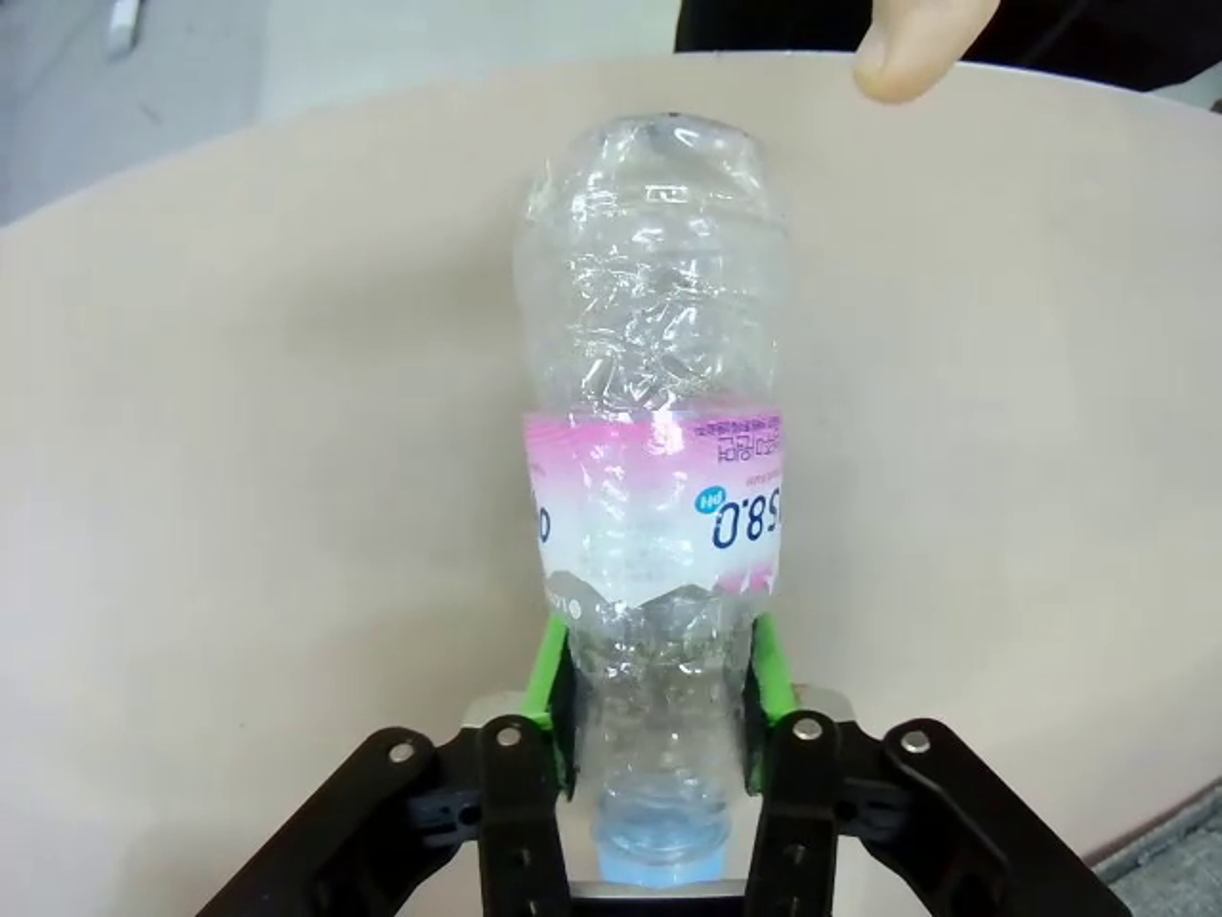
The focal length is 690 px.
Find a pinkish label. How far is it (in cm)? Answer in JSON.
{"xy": [659, 505], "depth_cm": 11.2}
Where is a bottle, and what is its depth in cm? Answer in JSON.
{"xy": [652, 266], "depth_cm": 11.0}
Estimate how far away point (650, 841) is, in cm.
12.7
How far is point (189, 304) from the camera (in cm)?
15.4
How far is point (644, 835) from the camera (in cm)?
12.8
